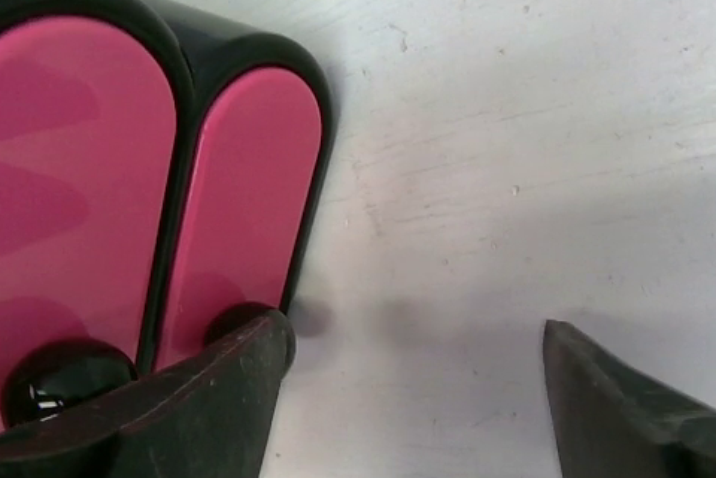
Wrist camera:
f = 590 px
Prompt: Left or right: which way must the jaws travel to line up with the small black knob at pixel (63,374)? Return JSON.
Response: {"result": "left"}

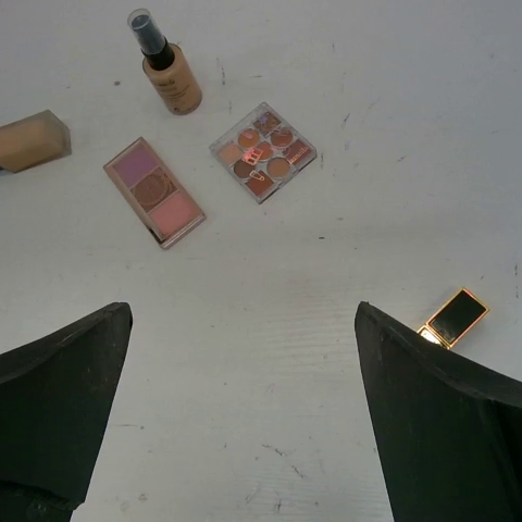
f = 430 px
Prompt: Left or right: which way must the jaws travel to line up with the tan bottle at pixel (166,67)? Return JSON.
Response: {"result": "left"}

